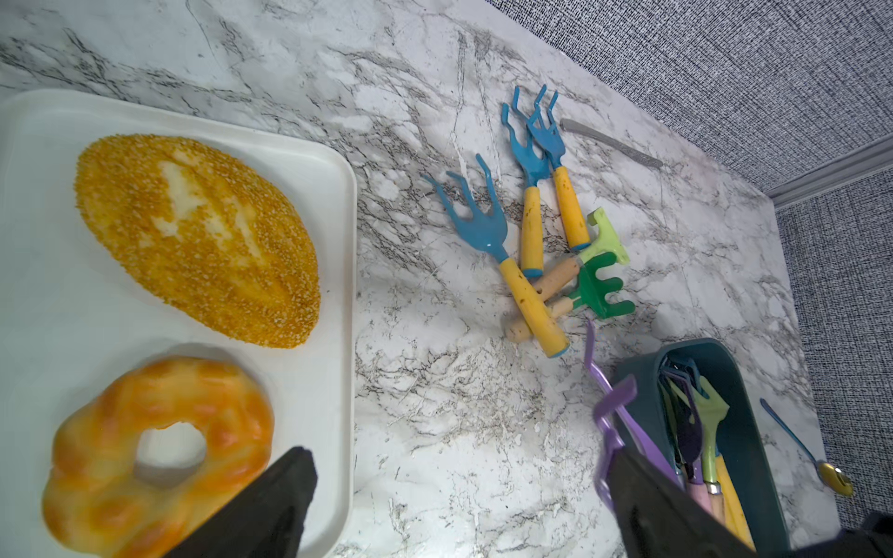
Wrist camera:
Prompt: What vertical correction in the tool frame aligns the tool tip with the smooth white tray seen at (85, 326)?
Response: 0.021 meters down

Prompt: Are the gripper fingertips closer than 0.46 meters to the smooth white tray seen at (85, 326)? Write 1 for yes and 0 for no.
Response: 1

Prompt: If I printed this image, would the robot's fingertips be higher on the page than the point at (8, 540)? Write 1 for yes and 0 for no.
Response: 1

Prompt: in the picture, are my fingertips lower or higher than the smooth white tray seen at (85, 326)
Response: lower

